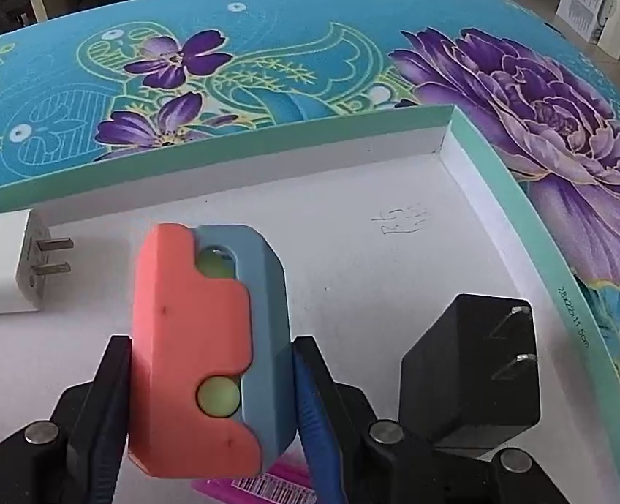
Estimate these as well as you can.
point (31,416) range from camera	0.14 meters
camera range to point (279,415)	0.10 meters
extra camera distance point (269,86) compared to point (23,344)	0.09 meters
